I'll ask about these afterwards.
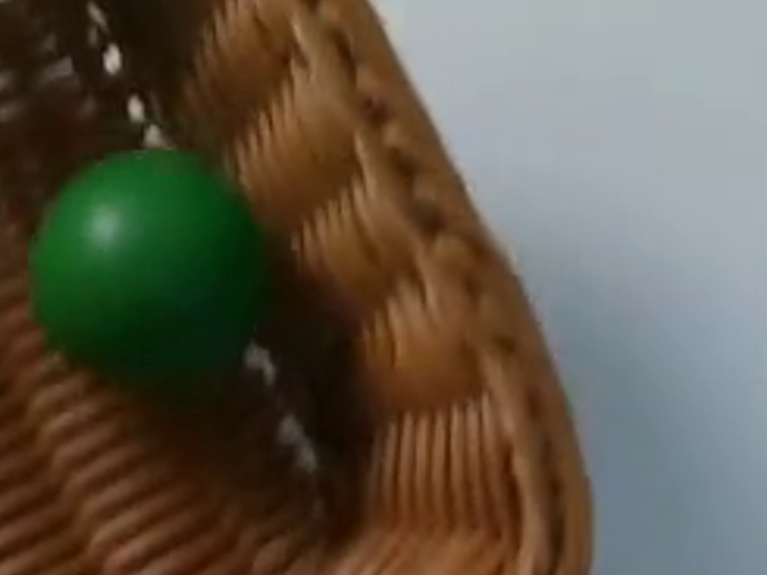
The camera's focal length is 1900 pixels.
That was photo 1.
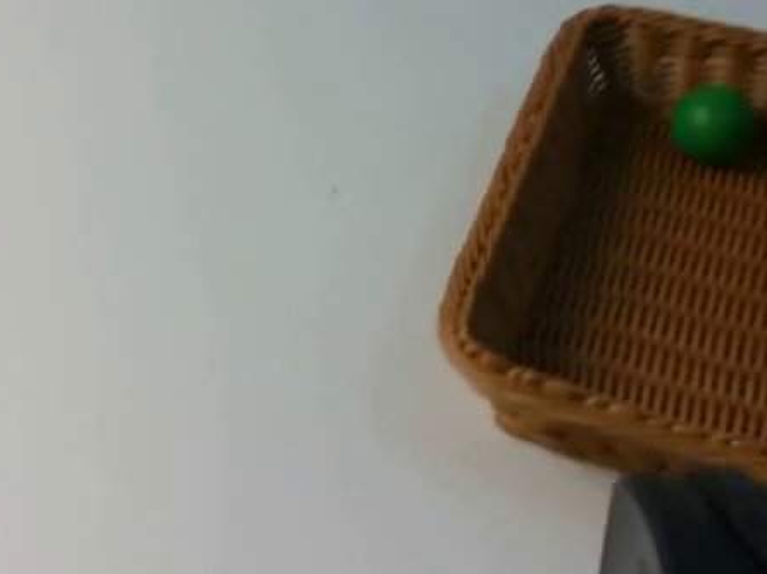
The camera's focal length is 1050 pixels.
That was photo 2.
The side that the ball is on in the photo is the right.
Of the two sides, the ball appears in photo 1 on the left.
